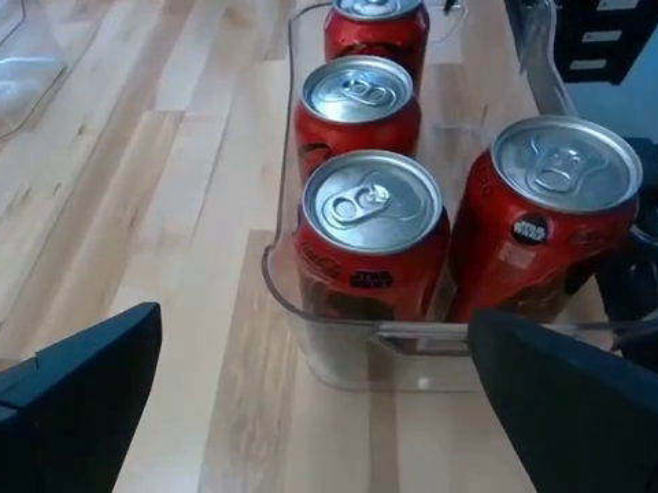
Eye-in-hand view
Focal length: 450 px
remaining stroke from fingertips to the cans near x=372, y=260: 58 mm.
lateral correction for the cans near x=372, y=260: Right.
